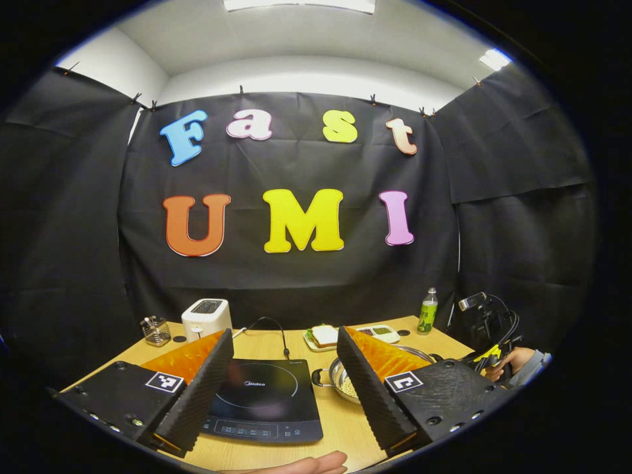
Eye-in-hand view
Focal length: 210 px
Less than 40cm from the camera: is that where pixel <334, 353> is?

no

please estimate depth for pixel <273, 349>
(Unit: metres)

~0.584m

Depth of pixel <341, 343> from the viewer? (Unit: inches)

~5.3in

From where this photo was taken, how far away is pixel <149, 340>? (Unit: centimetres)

~43.8cm

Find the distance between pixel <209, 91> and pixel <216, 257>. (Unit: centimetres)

~113.3cm

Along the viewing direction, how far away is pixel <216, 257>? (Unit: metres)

~0.790m

